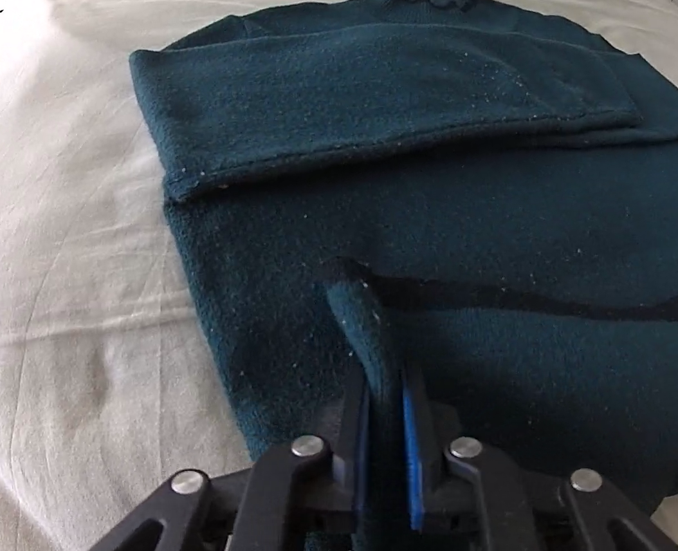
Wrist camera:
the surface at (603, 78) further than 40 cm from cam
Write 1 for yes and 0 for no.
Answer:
0
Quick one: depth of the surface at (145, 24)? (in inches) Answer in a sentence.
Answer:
The z-distance from the camera to the surface at (145, 24) is 9.8 in.
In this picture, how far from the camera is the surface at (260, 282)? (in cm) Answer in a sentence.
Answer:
Relative to the camera, the surface at (260, 282) sits at a depth of 14.5 cm.
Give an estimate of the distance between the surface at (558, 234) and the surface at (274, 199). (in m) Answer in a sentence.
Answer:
The direct distance between the surface at (558, 234) and the surface at (274, 199) works out to 0.137 m.
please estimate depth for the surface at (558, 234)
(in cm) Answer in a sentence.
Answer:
The surface at (558, 234) lies at roughly 17.3 cm from the camera.
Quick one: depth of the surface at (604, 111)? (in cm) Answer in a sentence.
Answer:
The distance from the camera to the surface at (604, 111) is 22.0 cm.
